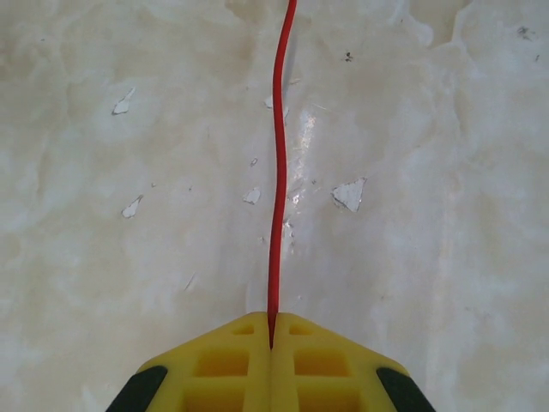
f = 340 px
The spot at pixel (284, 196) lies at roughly 147 millimetres from the camera.
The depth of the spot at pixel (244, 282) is 141 millimetres.
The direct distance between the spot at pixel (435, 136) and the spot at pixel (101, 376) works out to 176 millimetres.
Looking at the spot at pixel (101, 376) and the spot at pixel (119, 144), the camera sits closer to the spot at pixel (101, 376).
